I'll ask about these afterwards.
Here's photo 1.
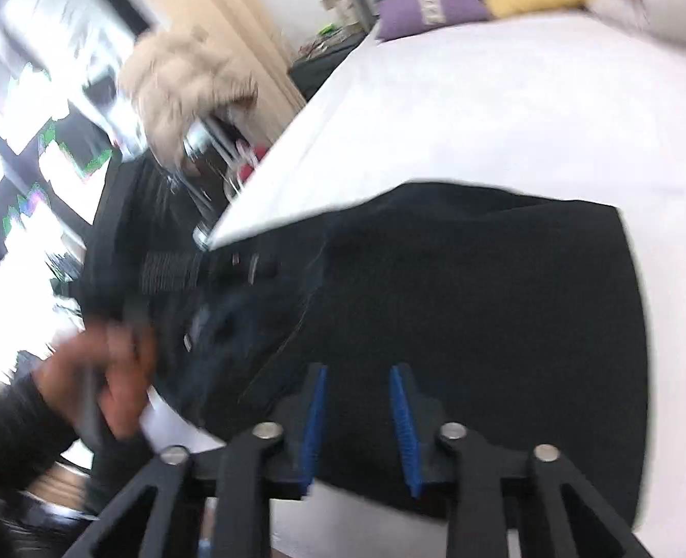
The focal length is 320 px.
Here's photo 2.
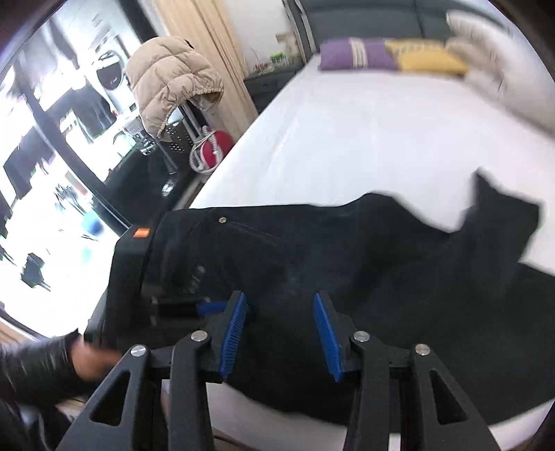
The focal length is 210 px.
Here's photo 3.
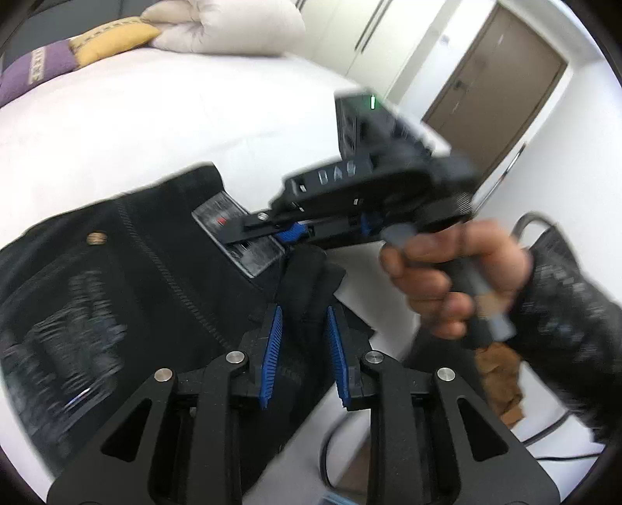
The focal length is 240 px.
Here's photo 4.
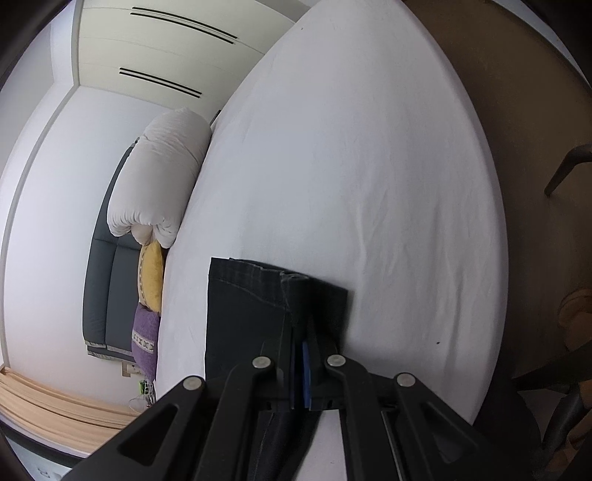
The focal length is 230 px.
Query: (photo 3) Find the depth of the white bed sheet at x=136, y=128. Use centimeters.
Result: 30.4 cm
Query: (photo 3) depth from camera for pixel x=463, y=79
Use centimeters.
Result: 151.1 cm
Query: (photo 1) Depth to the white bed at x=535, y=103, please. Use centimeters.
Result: 34.3 cm
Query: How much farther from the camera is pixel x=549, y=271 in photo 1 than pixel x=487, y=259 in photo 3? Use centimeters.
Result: 7.4 cm
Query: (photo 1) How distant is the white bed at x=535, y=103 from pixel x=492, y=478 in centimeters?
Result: 48.4 cm
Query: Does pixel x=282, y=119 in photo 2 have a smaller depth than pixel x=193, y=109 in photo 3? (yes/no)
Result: no
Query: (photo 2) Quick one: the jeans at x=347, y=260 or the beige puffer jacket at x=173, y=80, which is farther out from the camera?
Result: the beige puffer jacket
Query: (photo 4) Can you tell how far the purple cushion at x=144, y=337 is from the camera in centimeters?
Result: 98.6 cm
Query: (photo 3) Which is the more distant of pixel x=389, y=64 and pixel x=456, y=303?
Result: pixel x=389, y=64
